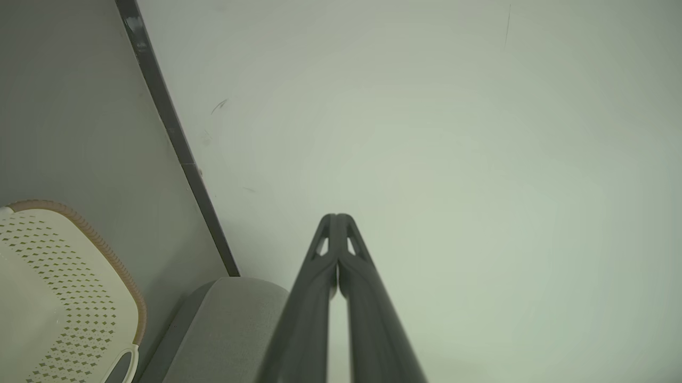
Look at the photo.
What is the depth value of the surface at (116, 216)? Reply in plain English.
Relative to the camera, the surface at (116, 216) sits at a depth of 22.0 inches.
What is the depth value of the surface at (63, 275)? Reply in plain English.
Relative to the camera, the surface at (63, 275) sits at a depth of 13.9 inches.
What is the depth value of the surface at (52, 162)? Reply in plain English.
Relative to the camera, the surface at (52, 162) sits at a depth of 18.0 inches.
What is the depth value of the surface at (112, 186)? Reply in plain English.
Relative to the camera, the surface at (112, 186) sits at a depth of 21.4 inches.
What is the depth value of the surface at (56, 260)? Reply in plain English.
Relative to the camera, the surface at (56, 260) sits at a depth of 13.3 inches.
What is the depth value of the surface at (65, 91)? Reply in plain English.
Relative to the camera, the surface at (65, 91) sits at a depth of 18.9 inches.
